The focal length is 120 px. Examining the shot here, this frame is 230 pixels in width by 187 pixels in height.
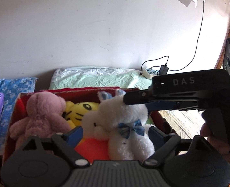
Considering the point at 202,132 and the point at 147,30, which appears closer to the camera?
the point at 202,132

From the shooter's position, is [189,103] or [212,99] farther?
[189,103]

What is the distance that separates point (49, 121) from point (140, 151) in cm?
13.4

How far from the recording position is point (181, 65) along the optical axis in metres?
0.87

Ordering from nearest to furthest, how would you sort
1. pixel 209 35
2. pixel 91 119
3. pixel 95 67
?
pixel 91 119, pixel 95 67, pixel 209 35

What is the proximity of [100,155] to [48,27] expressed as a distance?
1.913 feet

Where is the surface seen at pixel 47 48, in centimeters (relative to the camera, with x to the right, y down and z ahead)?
(-34.0, -22.8, 50.3)

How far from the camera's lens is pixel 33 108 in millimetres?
142

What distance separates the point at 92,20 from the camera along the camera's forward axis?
499 mm

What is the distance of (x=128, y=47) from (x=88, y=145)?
60.8 centimetres

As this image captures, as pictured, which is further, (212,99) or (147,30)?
(147,30)

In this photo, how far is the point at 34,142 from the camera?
0.07 m

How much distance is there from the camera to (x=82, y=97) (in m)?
0.25

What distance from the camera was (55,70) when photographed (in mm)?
579

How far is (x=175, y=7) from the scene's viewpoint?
548mm

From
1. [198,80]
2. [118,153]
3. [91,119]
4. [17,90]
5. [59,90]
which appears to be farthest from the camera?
[17,90]

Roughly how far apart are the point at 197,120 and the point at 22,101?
2.086 ft

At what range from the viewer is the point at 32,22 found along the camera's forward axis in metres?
0.39

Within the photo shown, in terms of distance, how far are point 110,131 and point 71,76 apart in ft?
1.41

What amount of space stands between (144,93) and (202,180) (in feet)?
0.35

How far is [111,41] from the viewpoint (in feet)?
1.97

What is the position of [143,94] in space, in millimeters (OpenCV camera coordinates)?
(32, 1, 134)

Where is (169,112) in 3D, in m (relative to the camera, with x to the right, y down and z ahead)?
(0.224, 0.078, 0.453)
